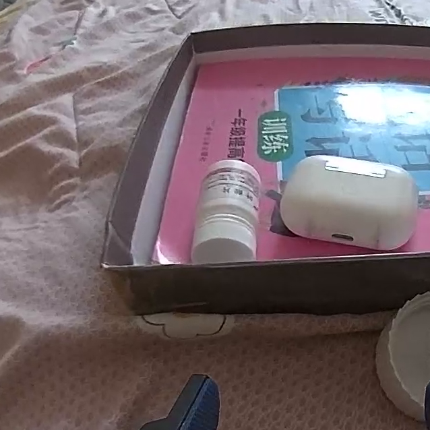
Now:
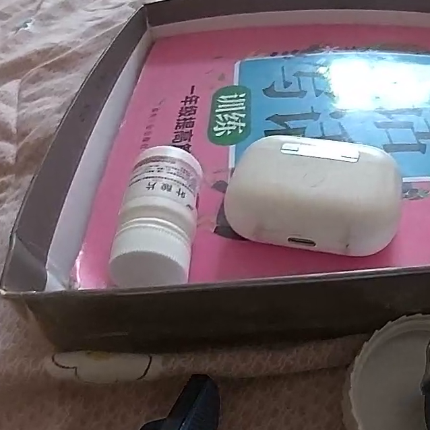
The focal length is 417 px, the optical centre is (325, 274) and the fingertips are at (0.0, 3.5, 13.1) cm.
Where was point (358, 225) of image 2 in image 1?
[385, 226]
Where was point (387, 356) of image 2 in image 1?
[415, 322]
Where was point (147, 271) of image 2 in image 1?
[226, 252]
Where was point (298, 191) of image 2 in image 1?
[338, 199]
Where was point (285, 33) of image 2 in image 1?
[315, 64]
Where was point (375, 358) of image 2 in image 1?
[400, 322]
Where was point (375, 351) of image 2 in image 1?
[400, 317]
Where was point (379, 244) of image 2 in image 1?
[401, 241]
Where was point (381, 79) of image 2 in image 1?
[399, 109]
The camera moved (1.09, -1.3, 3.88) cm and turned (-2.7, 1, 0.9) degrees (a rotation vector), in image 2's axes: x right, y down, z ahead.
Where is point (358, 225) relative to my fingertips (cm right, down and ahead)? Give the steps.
Match in image 1: (385, 226)
Lens distortion: small
With the camera's turn undone = (385, 226) rotated by (2.7, -1, -0.9) degrees = (377, 205)
Shift in y = 205 - 225 = -20 px
Pixels from centre = 205 - 274 = -69 px
Depth = (focal length · move down - pixels from centre · move ahead) / shift = (417 · (-1.3) - (-69) · 3.88) / (-20) = (-542.1 - (-267.72)) / (-20) = -274.38 / (-20) = 13.7 cm
Right of the camera = (x - centre x) · depth / focal length = (358 - 325) · 13.7 / 417 = 1.1 cm
Down from the camera = (y - centre y) · depth / focal length = (225 - 274) · 13.7 / 417 = -1.6 cm
From the fingertips = (right, down, depth) - fingertips = (1.1, -1.6, 13.7) - (0.0, 3.5, 13.1) = (1.1, -5.1, 0.6) cm
Is that point where the fingertips would close? no
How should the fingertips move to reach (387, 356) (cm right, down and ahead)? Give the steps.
Match in image 1: (415, 322)
Lens distortion: small
With the camera's turn undone = (415, 322) rotated by (2.7, -1, -0.9) degrees = (408, 301)
Shift in y = 301 - 356 = -55 px
Pixels from centre = 301 - 274 = 27 px
Depth = (focal length · move down - pixels from centre · move ahead) / shift = (417 · (-1.3) - 27 · 3.88) / (-55) = (-542.1 - 104.76) / (-55) = -646.86 / (-55) = 11.8 cm
Right of the camera = (x - centre x) · depth / focal length = (387 - 325) · 11.8 / 417 = 1.8 cm
Down from the camera = (y - centre y) · depth / focal length = (356 - 274) · 11.8 / 417 = 2.3 cm
From the fingertips = (right, down, depth) - fingertips = (1.8, 2.3, 11.8) - (0.0, 3.5, 13.1) = (1.8, -1.2, -1.3) cm
Is that point where the fingertips would close? maybe
